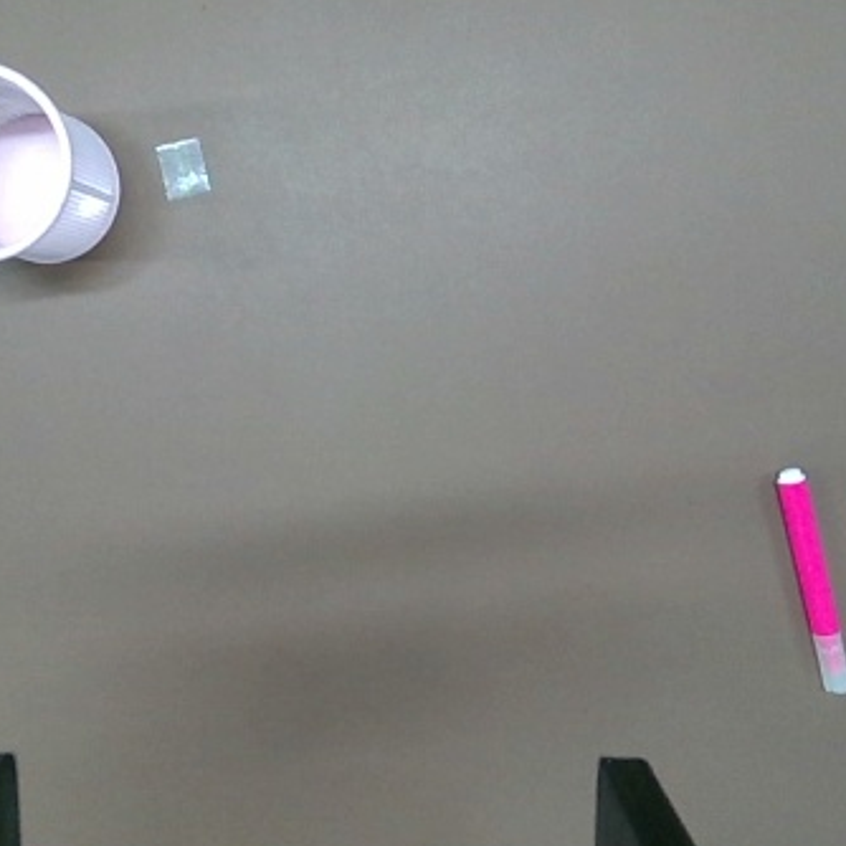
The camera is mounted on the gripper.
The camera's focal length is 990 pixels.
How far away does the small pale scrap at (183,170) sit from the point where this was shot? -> From the lens, the small pale scrap at (183,170) is about 53.1 cm away.
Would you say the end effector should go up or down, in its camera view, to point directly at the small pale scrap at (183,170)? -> In my own camera frame, to point at the small pale scrap at (183,170) I have to go up.
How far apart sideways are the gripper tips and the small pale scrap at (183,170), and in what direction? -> With respect to the gripper tips, the lateral displacement of the small pale scrap at (183,170) is 9.3 cm left.
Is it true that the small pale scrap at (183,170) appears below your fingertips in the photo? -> No.
